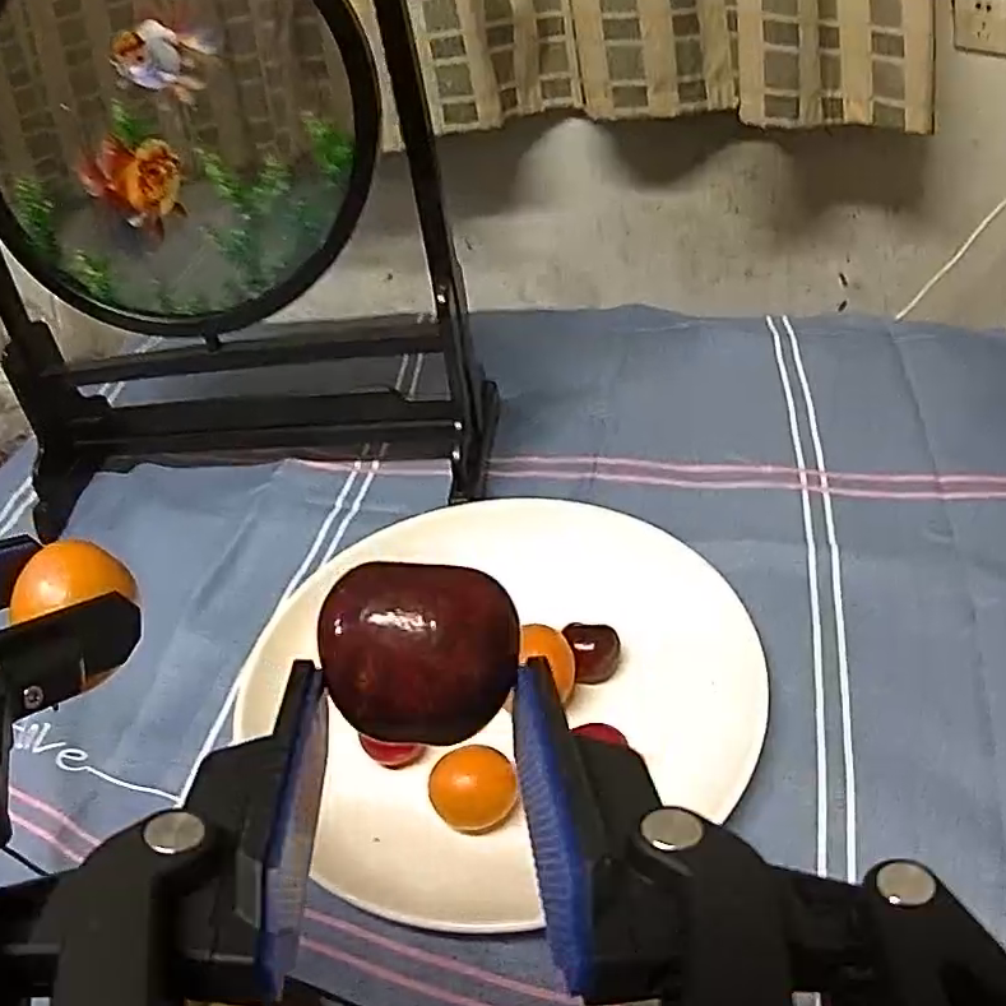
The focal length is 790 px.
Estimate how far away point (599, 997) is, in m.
0.064
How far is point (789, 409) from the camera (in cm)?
49.7
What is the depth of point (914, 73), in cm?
66.9
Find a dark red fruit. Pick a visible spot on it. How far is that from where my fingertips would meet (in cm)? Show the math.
Where the fingertips would meet: at (432, 700), depth ≈ 12.9 cm
Dark red fruit: at (418, 654), depth ≈ 11.9 cm
Forward = object depth - fingertip depth = 11.9 - 12.9 = -1.0 cm
Right of the fingertips ≈ -0.2 cm
Down from the fingertips ≈ -1.0 cm
Total distance = sqrt(forward^2 + right^2 + down^2) = sqrt((-1.0)^2 + (-0.2)^2 + (-1.0)^2) = 1.4 cm
